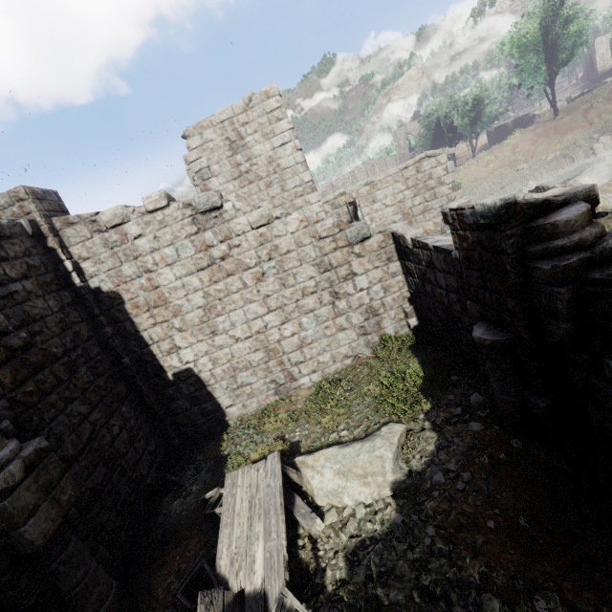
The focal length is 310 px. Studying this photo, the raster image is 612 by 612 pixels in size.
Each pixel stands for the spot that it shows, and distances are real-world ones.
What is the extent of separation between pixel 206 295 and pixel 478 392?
23.8ft

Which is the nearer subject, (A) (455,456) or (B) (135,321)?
(A) (455,456)

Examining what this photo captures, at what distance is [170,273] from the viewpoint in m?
8.64

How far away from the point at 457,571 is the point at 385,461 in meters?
1.83

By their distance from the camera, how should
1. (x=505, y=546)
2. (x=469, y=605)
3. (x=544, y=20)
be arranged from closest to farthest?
(x=469, y=605) → (x=505, y=546) → (x=544, y=20)

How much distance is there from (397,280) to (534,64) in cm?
4369

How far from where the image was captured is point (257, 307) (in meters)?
9.08

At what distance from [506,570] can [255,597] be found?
133 inches

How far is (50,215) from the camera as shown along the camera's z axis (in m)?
8.15

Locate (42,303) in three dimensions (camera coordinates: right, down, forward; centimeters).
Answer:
(-616, -6, 715)

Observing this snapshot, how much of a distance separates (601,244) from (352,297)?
241 inches

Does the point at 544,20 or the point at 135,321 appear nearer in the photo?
the point at 135,321

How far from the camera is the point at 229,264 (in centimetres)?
873

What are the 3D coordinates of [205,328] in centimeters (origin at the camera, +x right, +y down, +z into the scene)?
(-299, 67, 908)

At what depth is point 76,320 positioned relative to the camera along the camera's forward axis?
7930 mm

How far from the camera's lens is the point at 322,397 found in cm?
853

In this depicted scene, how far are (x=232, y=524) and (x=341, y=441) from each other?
2.68 m

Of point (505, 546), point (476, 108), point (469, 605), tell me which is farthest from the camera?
point (476, 108)

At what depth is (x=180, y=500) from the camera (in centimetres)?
769

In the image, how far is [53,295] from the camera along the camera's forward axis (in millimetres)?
7547

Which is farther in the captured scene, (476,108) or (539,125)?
(476,108)

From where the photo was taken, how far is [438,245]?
261 inches

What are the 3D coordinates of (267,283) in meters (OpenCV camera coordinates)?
(-1.13, -0.66, 8.95)
